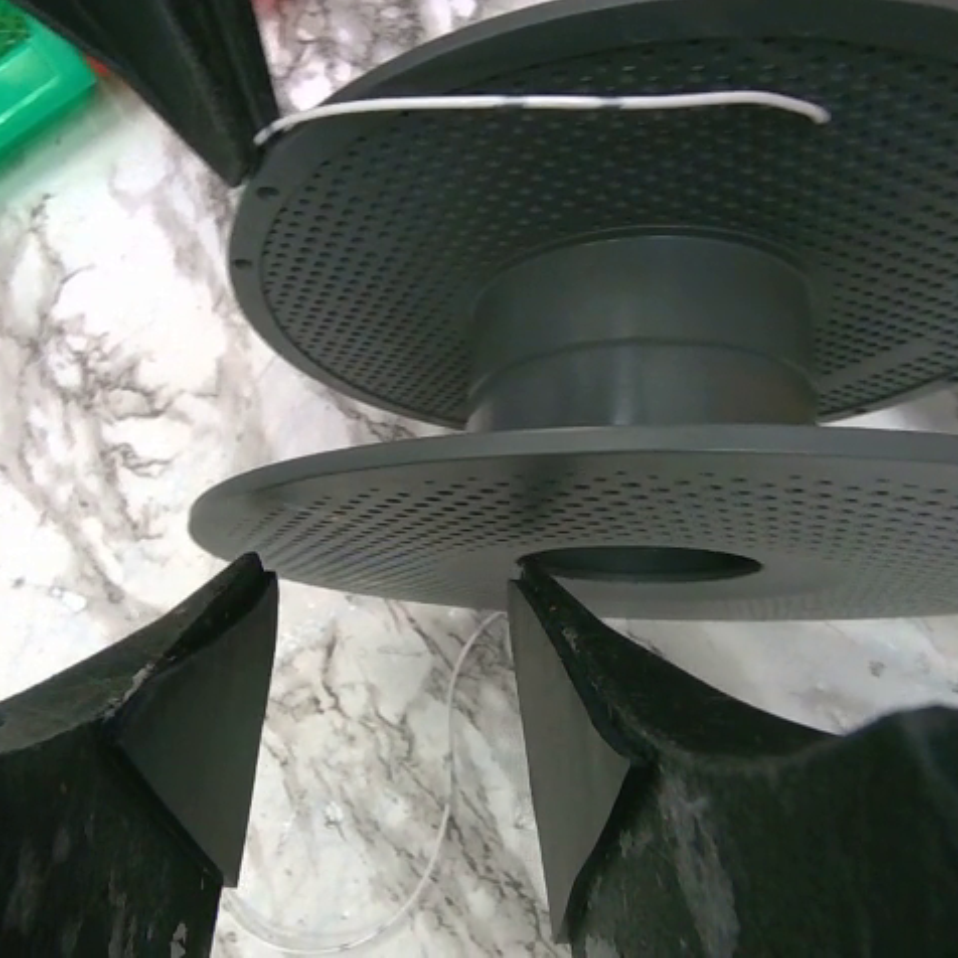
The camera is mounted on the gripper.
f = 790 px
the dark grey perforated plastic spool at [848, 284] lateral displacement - right: 0.090 metres
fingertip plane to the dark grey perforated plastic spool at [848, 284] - 0.046 metres
